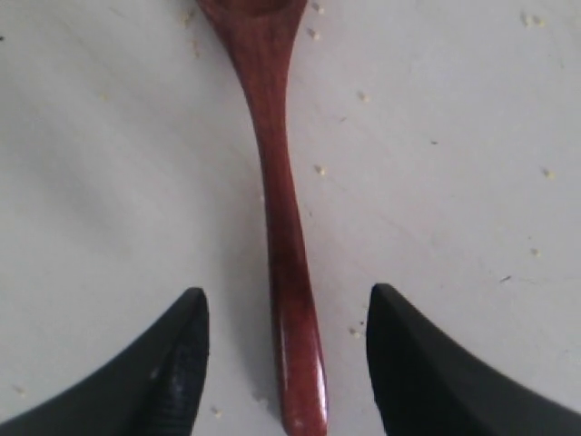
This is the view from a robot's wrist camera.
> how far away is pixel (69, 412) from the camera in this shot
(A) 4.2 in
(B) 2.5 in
B
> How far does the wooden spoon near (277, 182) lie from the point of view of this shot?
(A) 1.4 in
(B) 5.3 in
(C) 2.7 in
B
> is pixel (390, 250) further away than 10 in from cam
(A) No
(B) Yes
A
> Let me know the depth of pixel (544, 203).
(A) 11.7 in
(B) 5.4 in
B
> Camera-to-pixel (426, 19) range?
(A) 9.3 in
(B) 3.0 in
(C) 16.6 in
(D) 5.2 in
D
